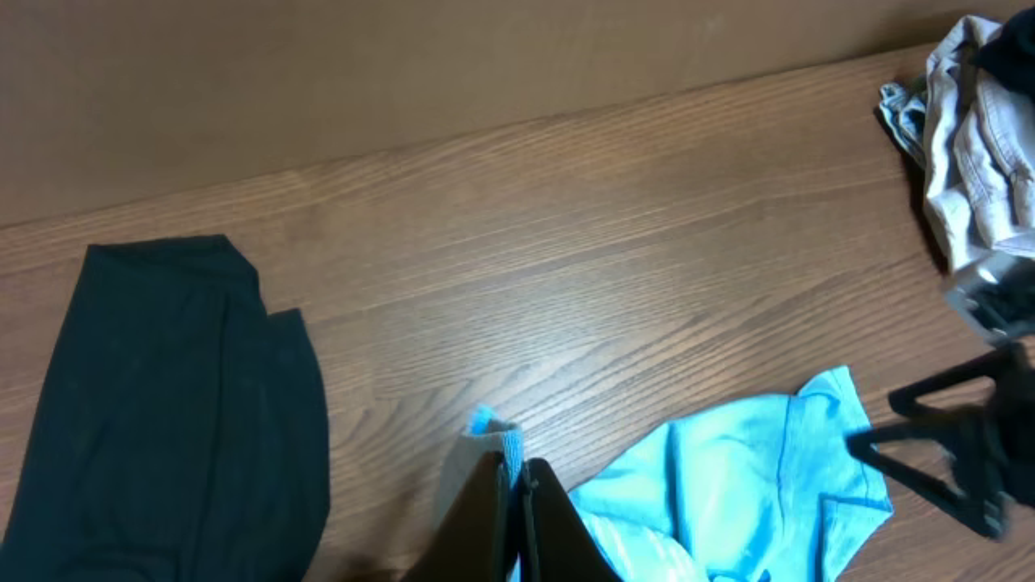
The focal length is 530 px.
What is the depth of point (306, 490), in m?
0.427
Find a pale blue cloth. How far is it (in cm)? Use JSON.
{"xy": [738, 500], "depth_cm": 46.1}
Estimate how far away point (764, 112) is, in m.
0.610
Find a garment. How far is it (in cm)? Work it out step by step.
Pixel: (173, 487)
Opposite edges: (38, 409), (325, 409)
Apparent span = 325 - 38 = 287 px
True span ≈ 23.1 cm
Distance = focal length * true span / apparent span = 530 * 23.1 / 287 = 42.7 cm
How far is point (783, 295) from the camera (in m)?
0.535
